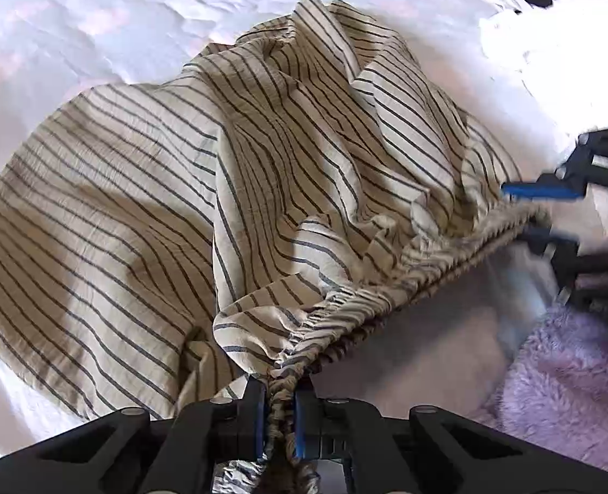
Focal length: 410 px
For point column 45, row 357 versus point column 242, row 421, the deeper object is point column 45, row 357.
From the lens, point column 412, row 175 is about 0.326 meters away.
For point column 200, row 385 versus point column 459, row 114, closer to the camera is point column 200, row 385.
